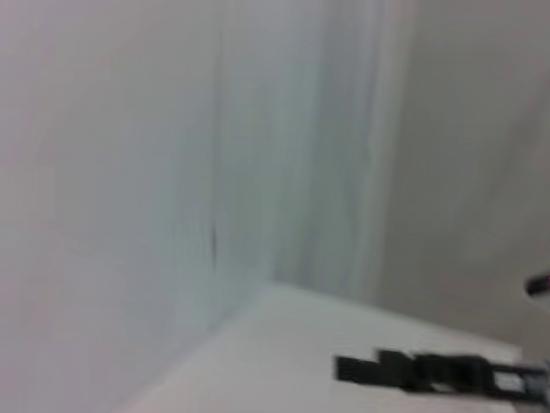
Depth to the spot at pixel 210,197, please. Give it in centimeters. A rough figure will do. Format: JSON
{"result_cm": 64}

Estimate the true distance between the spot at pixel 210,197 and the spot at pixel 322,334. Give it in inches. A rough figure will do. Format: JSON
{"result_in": 11}

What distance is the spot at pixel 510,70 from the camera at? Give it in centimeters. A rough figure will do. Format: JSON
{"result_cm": 138}

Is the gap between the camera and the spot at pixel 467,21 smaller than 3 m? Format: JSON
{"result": true}

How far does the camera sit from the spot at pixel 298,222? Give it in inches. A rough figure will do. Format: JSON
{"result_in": 36}

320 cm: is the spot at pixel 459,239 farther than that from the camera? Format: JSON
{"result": false}

